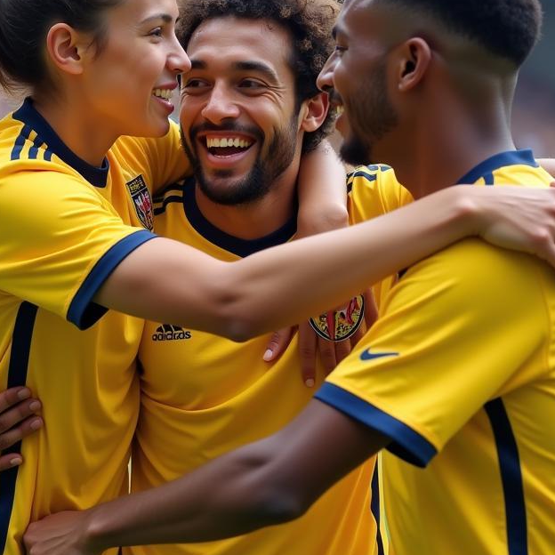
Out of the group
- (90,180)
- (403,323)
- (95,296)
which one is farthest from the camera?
(90,180)

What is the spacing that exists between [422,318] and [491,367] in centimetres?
15

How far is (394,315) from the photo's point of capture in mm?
2309

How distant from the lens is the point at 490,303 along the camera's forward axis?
226 centimetres

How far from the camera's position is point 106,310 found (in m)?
2.80

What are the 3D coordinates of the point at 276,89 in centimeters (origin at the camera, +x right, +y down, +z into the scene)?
(0, -54, 355)

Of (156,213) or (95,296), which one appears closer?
(95,296)

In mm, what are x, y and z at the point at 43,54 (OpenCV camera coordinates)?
(-607, -578, 3178)

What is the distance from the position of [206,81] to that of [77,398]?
1.04m

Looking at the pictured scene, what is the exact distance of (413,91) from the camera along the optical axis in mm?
2509

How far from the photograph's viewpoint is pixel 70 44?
3.15m

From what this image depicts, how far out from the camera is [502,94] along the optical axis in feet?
8.29

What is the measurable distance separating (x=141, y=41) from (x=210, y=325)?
0.93 m

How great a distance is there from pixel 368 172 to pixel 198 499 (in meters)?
1.51

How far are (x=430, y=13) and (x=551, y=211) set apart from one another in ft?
1.57

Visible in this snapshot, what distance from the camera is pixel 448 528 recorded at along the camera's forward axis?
7.95ft

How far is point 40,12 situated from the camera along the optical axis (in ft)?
10.3

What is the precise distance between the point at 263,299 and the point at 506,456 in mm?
582

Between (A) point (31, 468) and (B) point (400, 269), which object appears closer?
(B) point (400, 269)

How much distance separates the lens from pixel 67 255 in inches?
107

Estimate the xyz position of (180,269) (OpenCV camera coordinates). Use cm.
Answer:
(-21, -2, 264)

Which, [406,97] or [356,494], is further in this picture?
[356,494]

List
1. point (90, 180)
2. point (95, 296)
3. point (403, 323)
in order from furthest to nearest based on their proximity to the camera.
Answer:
point (90, 180) → point (95, 296) → point (403, 323)
